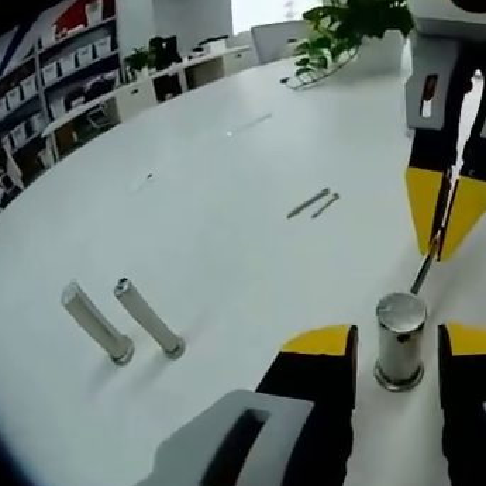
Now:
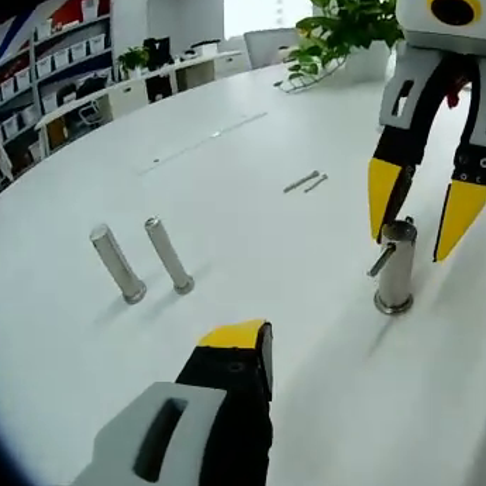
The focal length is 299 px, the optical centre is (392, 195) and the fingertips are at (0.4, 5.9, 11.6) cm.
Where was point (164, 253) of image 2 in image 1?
[143, 318]
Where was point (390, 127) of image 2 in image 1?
[422, 130]
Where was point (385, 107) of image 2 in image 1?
[411, 107]
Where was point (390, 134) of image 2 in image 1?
[423, 137]
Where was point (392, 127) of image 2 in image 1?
[423, 129]
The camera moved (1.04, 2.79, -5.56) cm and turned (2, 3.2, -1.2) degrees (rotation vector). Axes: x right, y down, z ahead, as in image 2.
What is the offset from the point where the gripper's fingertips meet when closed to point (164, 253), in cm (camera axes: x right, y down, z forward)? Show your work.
Same point in image 1: (143, 318)
Lens distortion: too large to triangulate
Estimated depth ≈ 16.0 cm
Right of the camera ≈ -15.9 cm
Down from the camera ≈ 4.0 cm
From the fingertips = (right, down, depth) − fingertips = (-15.9, 4.0, 16.0) − (0.4, 5.9, 11.6) = (-16.3, -1.9, 4.4) cm
Is that point where the fingertips would close? no
